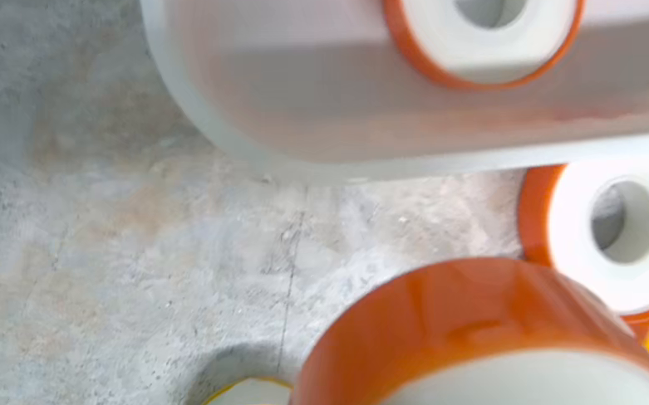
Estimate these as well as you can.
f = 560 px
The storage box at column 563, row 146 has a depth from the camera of 16.3 cm.
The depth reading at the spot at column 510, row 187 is 23.1 cm.
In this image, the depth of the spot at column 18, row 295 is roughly 21.5 cm.
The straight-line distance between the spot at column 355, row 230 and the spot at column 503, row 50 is 8.8 cm.
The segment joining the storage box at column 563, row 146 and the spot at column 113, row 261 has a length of 16.5 cm.
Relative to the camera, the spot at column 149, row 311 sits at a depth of 22.4 cm.
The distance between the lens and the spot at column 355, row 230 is 22.8 cm.
